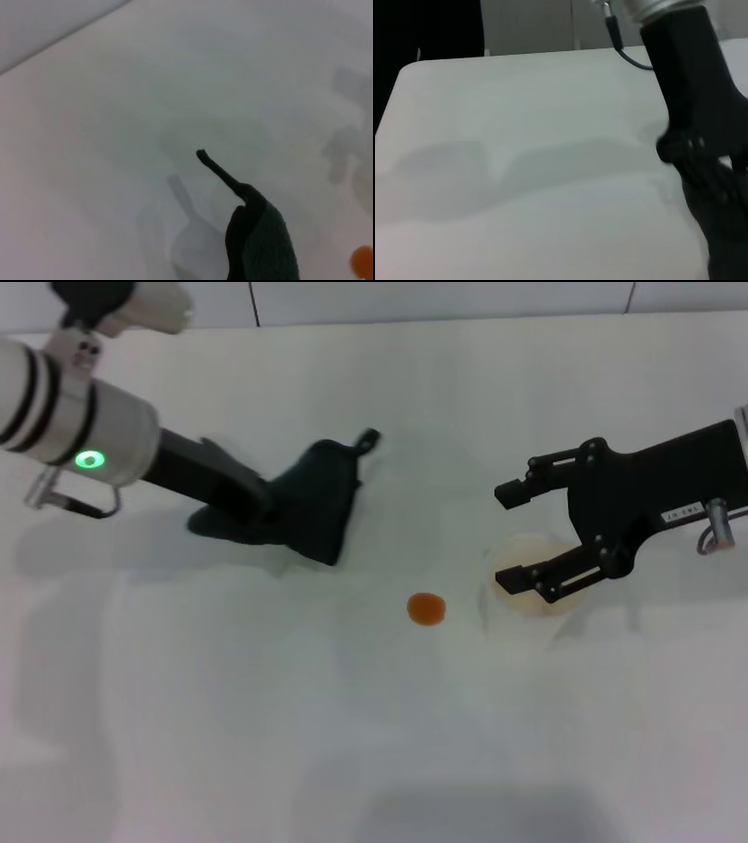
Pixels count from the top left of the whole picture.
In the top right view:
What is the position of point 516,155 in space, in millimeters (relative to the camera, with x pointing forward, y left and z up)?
(541, 44, -16)

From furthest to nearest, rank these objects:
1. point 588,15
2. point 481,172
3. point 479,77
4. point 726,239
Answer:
point 588,15
point 479,77
point 481,172
point 726,239

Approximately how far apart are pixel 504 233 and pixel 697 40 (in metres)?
0.222

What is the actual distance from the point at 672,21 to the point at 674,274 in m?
0.189

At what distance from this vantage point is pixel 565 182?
503 mm

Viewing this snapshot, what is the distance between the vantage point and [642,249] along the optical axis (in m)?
0.430

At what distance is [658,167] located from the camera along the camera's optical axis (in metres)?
0.519

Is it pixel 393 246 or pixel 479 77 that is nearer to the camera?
pixel 393 246

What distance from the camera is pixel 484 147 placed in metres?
0.554

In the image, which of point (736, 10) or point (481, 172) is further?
point (736, 10)

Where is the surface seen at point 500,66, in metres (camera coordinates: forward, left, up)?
(0.703, 0.079, 0.094)

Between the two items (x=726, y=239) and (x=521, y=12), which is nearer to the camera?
(x=726, y=239)

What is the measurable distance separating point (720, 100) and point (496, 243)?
213 mm

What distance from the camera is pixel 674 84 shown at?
1.146 feet

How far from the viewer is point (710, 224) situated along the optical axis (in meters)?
0.330

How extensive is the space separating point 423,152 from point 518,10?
4.908ft

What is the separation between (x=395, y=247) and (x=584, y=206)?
158mm

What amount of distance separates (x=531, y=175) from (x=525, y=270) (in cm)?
11.7

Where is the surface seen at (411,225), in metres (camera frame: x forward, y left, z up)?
(0.463, 0.125, -0.071)

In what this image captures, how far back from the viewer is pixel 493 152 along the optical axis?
21.51 inches

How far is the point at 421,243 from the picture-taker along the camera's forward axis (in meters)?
0.446

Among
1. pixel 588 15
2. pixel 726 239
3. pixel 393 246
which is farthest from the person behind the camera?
pixel 588 15

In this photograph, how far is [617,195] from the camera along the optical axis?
0.486 meters
